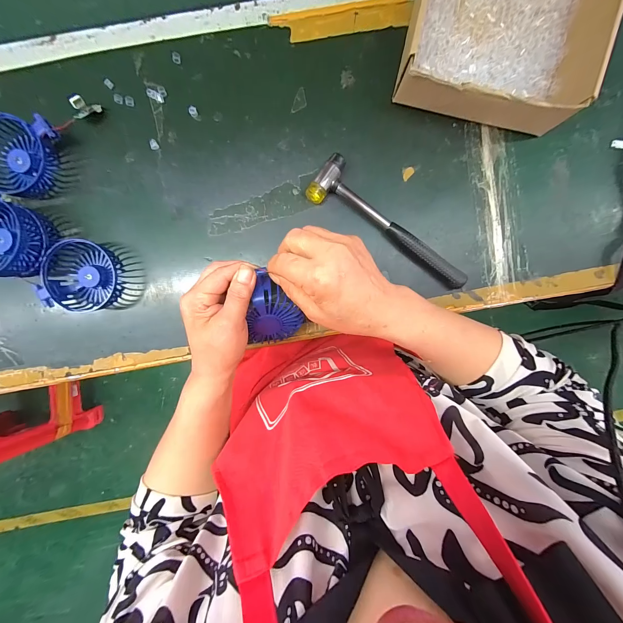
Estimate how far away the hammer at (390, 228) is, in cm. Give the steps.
Edge pixels: (326, 161), (458, 288)
Actual span across the line of sight ≈ 24.0 cm
Span in the image = sqrt((458 - 326)^2 + (288 - 161)^2) = 183 px
Focal length ≈ 270 px
Depth = focal length * actual span / span in the image = 270 * 24.0 / 183 = 35.4 cm
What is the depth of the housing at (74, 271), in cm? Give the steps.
Edge pixels: (39, 274), (118, 274)
Actual span across the line of sight ≈ 10.2 cm
Span in the image = 118 - 39 = 79 px
Depth = focal length * actual span / span in the image = 270 * 10.2 / 79 = 34.9 cm
